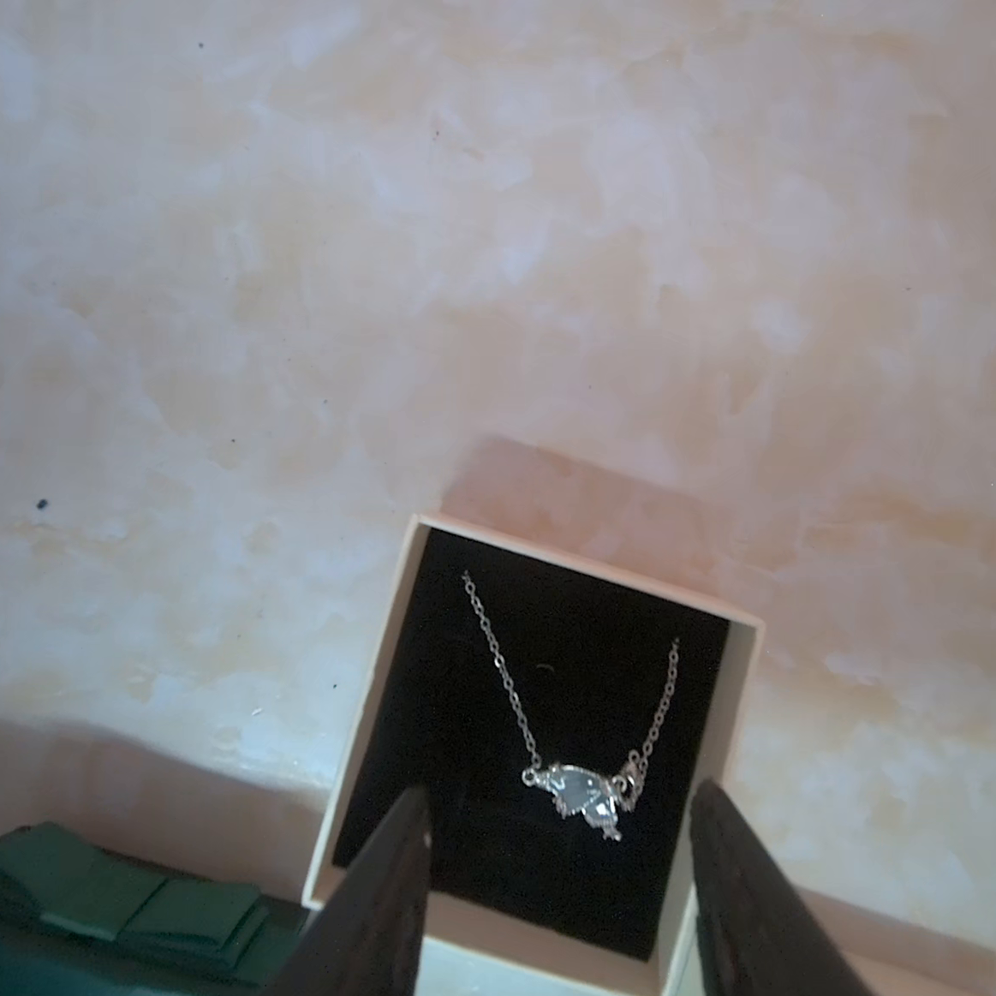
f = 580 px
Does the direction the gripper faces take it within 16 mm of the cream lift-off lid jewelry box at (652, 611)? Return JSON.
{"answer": false}
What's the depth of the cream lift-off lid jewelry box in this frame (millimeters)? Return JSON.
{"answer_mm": 161}
